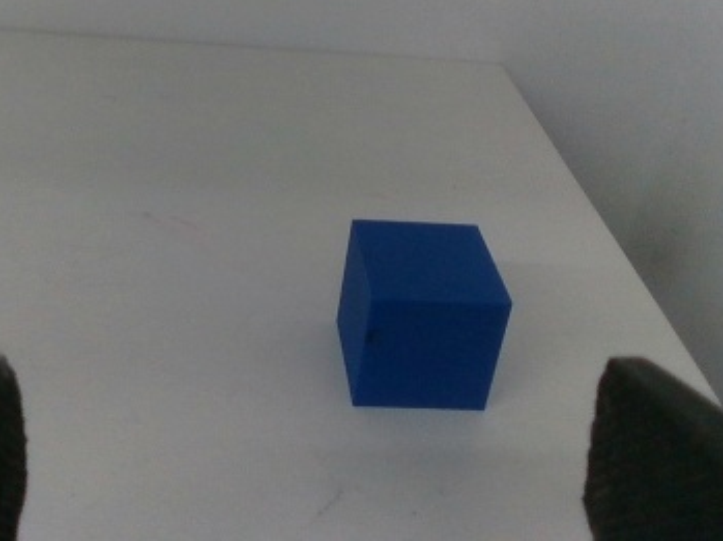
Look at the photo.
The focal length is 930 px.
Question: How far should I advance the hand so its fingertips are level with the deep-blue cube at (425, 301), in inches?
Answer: 7.3

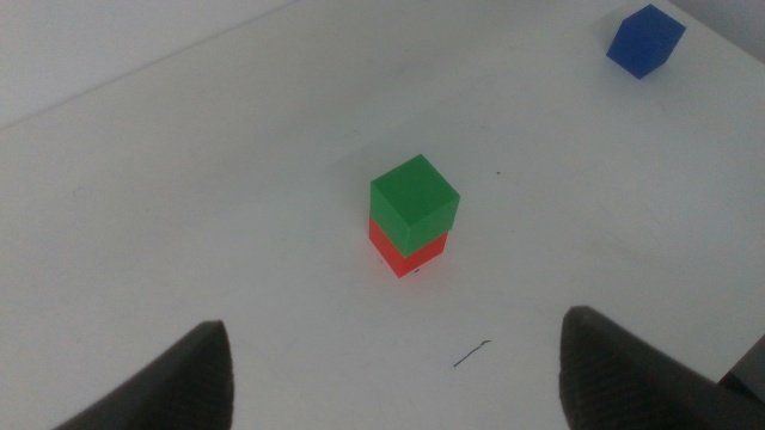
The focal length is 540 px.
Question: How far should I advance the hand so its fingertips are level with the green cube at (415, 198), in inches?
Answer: 11.0

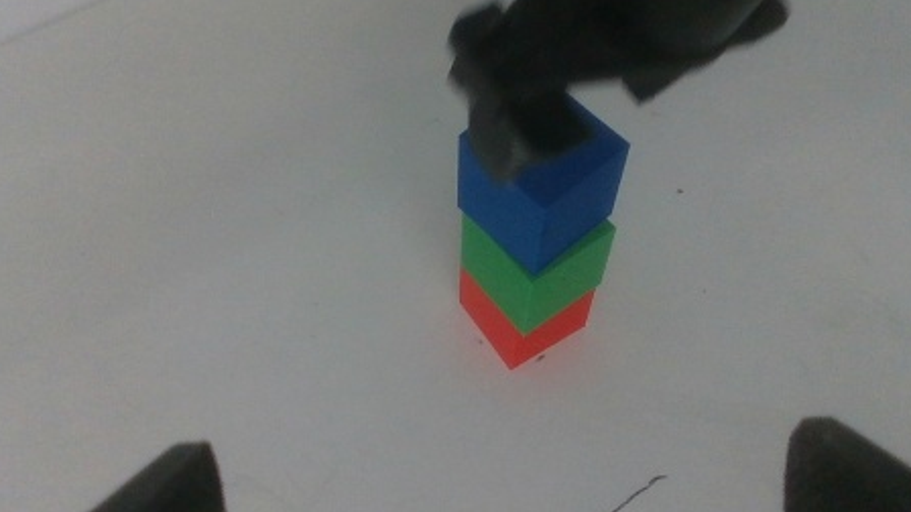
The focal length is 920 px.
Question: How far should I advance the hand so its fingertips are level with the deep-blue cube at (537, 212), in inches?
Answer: 9.5

